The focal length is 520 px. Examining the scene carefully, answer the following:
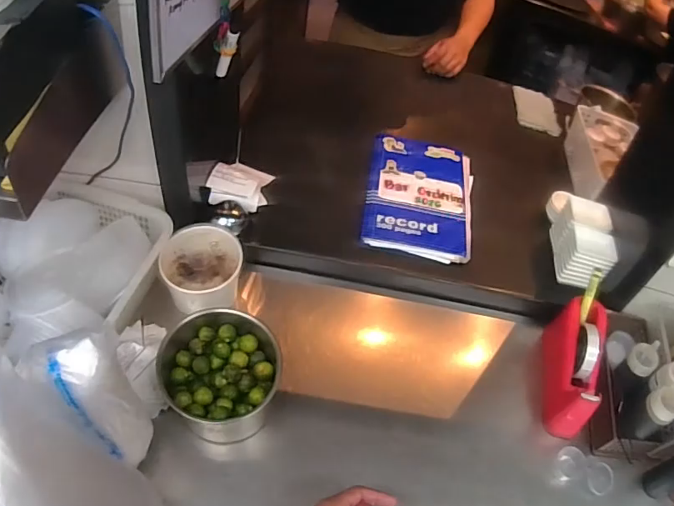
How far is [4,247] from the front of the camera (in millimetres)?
679

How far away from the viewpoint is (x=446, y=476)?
0.64 metres

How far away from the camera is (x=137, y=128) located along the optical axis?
2.145 feet

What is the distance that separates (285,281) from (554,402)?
46.5 cm

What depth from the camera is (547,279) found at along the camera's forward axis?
83.2 cm

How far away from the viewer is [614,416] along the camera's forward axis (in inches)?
26.10

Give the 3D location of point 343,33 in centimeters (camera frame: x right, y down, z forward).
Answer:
(1.1, -63.7, 139.6)

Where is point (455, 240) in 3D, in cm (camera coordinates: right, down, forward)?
(19.6, -2.2, 84.2)

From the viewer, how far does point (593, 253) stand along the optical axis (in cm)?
75.8

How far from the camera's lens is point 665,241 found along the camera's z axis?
2.233 feet

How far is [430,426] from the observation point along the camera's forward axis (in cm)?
69.4

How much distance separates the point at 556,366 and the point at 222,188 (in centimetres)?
60.0

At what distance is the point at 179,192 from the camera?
751 mm

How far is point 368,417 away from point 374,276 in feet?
0.76

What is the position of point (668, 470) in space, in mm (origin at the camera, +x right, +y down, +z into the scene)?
(547, 346, 664)
